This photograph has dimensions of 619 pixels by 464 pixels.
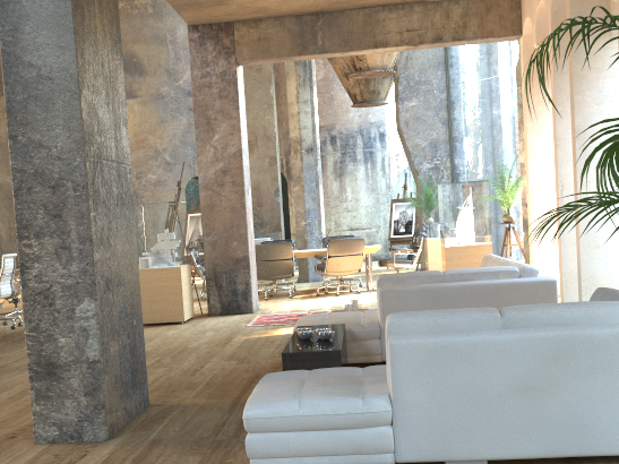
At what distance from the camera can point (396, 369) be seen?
4.54 metres

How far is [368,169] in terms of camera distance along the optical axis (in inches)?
1049

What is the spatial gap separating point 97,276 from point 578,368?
2684mm

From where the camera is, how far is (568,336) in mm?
4497

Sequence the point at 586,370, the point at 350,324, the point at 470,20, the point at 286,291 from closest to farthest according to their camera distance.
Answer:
the point at 586,370, the point at 350,324, the point at 470,20, the point at 286,291

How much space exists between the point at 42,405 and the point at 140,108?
21.9 m

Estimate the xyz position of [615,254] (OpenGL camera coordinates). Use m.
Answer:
(3.03, -0.23, -10.20)

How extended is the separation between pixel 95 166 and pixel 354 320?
2.92 metres

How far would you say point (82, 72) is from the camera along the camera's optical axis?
222 inches

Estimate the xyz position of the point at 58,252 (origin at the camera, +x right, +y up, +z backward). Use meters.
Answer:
(-1.43, -0.12, -5.58)

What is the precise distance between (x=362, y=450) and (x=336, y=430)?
150mm

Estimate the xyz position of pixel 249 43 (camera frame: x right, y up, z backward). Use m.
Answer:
(-0.80, 2.45, -13.21)

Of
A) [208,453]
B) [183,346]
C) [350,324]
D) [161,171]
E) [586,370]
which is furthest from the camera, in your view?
[161,171]

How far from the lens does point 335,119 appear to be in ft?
87.2

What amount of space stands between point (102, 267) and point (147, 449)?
1.13m

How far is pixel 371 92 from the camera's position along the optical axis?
22.2 m

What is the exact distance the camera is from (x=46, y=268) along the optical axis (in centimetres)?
559

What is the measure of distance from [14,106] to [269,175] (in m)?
14.7

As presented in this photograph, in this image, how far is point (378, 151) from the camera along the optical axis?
26747mm

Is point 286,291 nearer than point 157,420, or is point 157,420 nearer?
point 157,420

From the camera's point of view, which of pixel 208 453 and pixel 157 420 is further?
pixel 157 420

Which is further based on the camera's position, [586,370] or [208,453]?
[208,453]

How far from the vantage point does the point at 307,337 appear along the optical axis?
22.3ft
